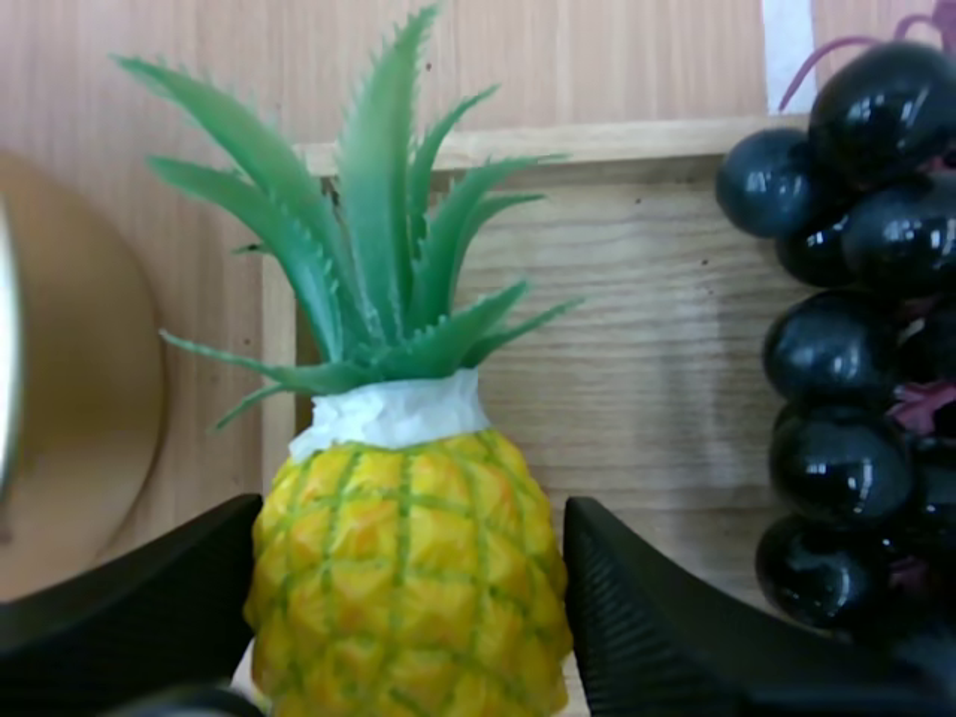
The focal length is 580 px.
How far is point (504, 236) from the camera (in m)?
0.144
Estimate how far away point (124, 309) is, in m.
0.143
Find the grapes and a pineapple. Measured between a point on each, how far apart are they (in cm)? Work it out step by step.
Grapes: pixel (852, 375), depth ~ 9.9 cm
Pineapple: pixel (405, 599), depth ~ 8.2 cm
Offset in the image plane ~ 8.1 cm
Depth offset = 9.9 - 8.2 = 1.7 cm
Total distance = sqrt(offset in the image plane**2 + depth offset**2) = sqrt(8.1**2 + 1.7**2) = 8.3 cm
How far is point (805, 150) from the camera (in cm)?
10.2
